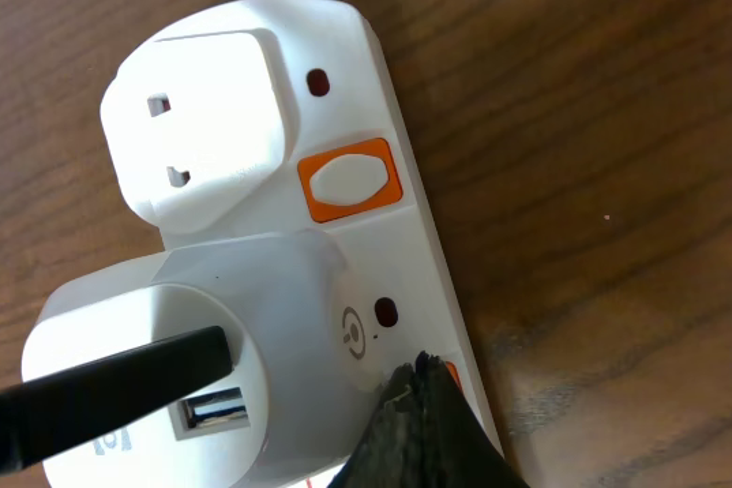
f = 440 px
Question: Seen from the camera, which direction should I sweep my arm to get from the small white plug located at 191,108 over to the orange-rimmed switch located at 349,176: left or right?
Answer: right

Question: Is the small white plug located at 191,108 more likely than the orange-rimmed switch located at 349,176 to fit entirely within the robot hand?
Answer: no

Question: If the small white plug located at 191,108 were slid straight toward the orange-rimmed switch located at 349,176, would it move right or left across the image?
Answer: right

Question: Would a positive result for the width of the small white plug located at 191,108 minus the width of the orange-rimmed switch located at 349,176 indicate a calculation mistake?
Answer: no

